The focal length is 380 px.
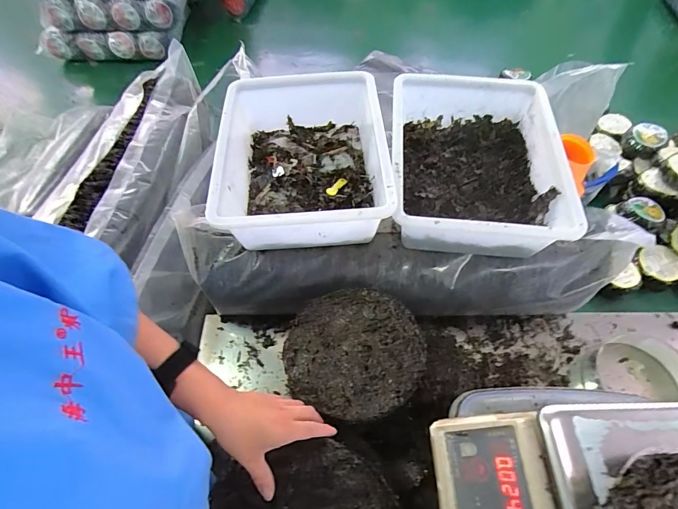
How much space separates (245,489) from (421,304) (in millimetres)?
420

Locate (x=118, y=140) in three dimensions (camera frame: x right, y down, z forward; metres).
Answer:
(-0.459, -0.237, 0.786)

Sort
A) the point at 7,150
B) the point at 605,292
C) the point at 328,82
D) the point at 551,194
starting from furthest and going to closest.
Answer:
the point at 7,150, the point at 605,292, the point at 328,82, the point at 551,194

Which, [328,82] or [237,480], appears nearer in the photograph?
[237,480]

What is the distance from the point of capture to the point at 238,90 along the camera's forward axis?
2.350ft

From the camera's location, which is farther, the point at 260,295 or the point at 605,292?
the point at 605,292

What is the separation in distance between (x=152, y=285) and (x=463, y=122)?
0.673 meters

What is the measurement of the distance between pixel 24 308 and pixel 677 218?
2.089 metres

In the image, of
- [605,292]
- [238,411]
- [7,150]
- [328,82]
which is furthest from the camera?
[7,150]

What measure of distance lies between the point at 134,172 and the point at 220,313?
0.317 meters

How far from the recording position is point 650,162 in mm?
1729

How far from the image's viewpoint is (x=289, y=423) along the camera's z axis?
1.442ft

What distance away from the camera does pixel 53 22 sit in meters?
1.824

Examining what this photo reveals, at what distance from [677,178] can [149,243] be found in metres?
1.907

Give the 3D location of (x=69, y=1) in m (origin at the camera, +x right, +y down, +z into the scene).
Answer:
(-1.250, -1.172, 1.755)

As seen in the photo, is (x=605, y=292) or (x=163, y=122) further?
(x=605, y=292)

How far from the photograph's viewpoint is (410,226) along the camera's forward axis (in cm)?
56.5

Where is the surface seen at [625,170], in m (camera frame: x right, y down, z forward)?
(1.262, -0.370, 1.667)

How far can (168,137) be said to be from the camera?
78.8 cm

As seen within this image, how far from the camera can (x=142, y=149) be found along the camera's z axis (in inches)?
30.05

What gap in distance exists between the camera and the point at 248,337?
72.9cm

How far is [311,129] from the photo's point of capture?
77.8cm

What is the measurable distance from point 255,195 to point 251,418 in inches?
15.96
